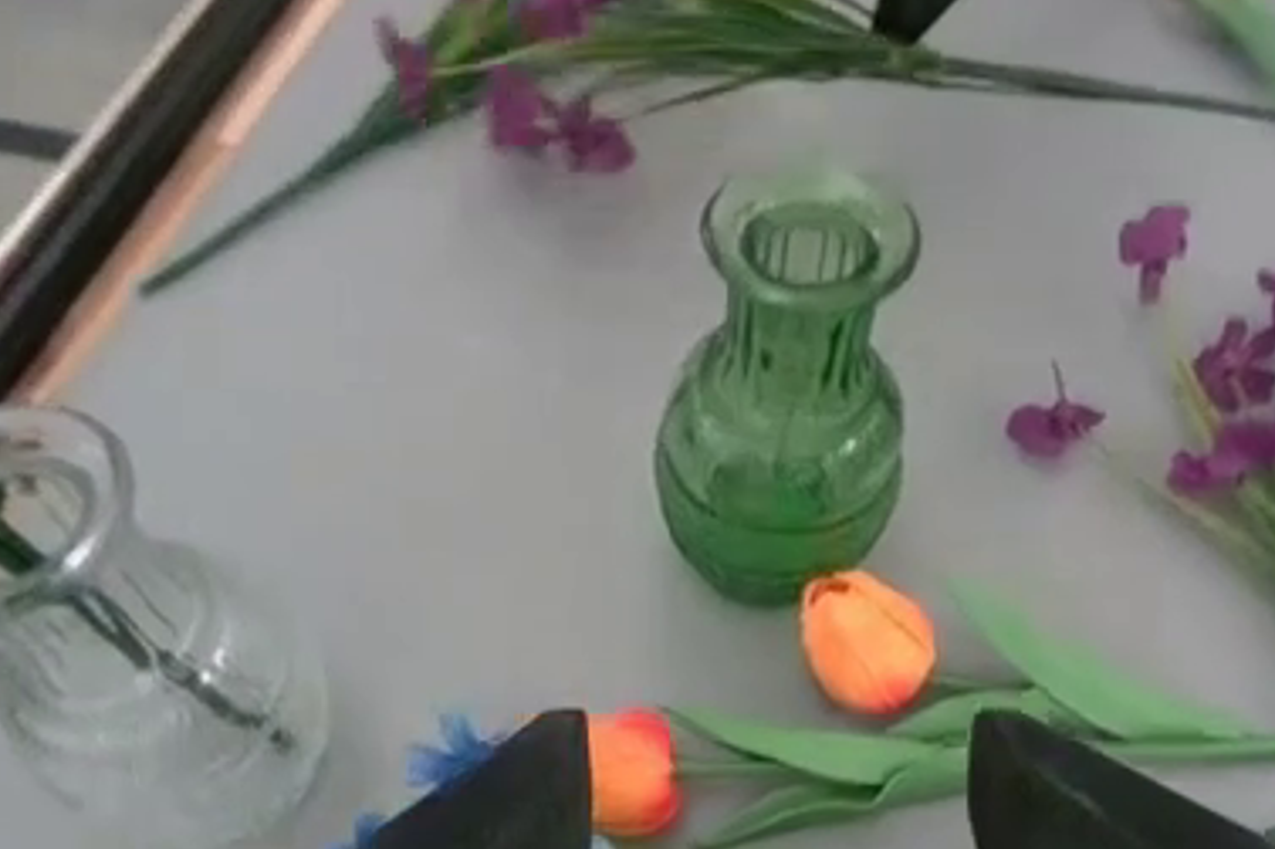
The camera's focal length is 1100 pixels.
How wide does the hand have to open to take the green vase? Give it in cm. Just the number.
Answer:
5.9
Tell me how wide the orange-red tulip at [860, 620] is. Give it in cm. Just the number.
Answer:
3.8
